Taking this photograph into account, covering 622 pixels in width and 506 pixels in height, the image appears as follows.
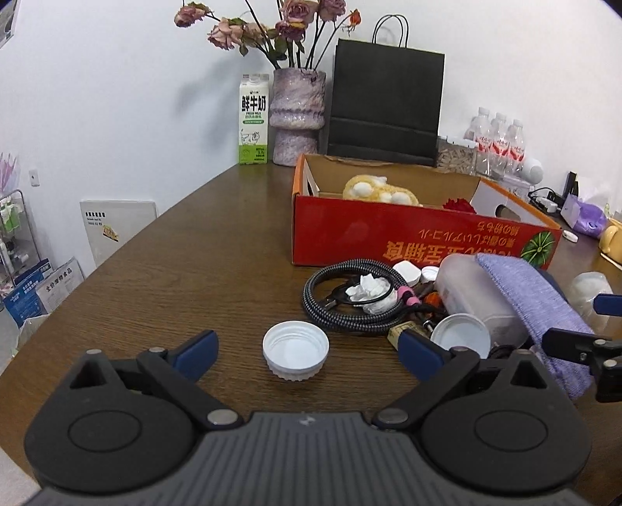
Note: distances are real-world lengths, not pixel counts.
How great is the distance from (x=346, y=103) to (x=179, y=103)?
1.655 feet

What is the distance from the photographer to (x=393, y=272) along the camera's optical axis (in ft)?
0.815

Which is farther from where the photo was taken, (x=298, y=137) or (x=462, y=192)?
(x=298, y=137)

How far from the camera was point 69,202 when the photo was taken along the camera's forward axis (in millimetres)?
927

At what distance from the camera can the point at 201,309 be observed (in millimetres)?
223

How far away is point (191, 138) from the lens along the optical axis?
0.771 m

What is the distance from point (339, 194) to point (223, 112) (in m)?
0.497

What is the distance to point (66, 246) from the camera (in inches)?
41.18

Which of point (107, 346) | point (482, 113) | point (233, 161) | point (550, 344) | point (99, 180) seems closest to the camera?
point (550, 344)

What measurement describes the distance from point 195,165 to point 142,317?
72.4cm

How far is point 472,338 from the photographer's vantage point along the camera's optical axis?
16.0cm

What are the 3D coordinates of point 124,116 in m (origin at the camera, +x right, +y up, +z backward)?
(-0.617, 0.481, -0.743)

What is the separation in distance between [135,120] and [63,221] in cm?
66.8

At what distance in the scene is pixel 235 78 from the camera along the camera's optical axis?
26.51 inches

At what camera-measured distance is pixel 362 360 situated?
0.614 ft

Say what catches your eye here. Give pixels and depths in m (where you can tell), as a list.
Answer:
- cable (338,294)
- white cap (296,355): 0.169 m
- yellow toy (379,191): 0.359 m
- red box (408,238): 0.262 m

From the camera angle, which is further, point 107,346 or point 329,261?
point 329,261

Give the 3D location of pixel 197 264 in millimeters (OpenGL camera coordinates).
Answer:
(-113, -4, -280)
